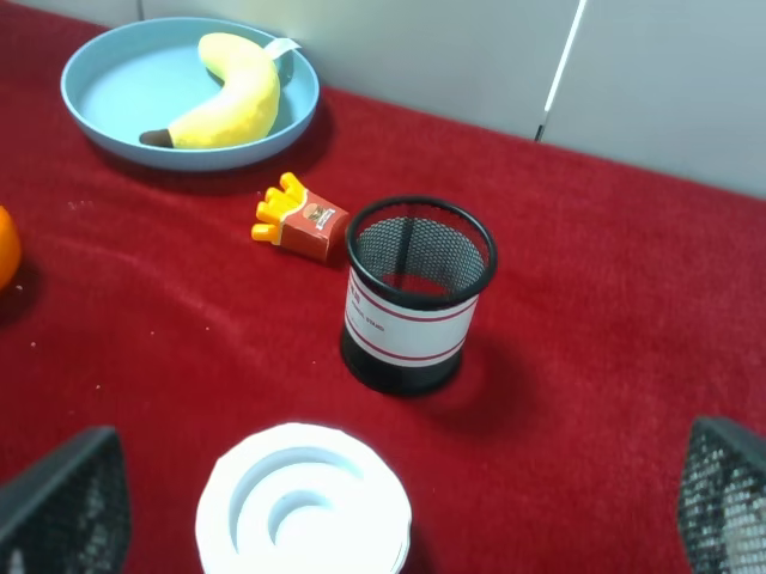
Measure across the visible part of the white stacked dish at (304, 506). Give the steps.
Real size: about 10.2 cm
Opposite edges: (200, 498), (407, 498)
Apparent size = 407 - 200 = 207 px
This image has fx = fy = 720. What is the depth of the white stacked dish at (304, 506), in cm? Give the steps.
Distance = focal length * real size / apparent size = 720 * 10.2 / 207 = 35.5 cm
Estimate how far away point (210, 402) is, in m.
0.436
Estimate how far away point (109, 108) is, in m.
0.626
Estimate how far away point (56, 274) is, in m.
0.493
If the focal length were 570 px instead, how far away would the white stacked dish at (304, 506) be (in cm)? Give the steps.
Distance = focal length * real size / apparent size = 570 * 10.2 / 207 = 28.1 cm
